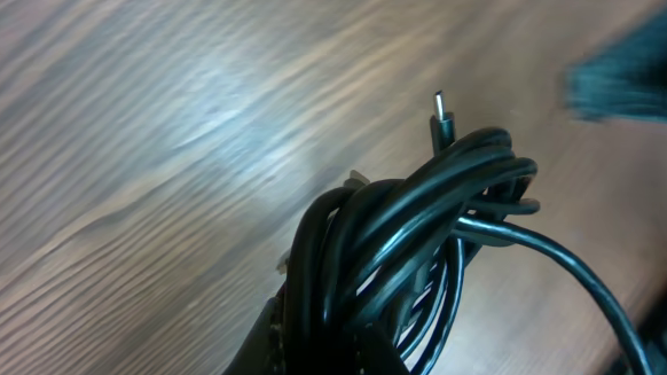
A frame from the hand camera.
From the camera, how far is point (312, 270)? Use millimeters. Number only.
87
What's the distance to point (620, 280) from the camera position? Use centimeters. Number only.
33.7
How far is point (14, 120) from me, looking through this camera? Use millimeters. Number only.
210
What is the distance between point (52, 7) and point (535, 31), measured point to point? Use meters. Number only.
0.354
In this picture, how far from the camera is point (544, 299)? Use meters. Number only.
0.314
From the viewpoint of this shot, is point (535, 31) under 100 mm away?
no
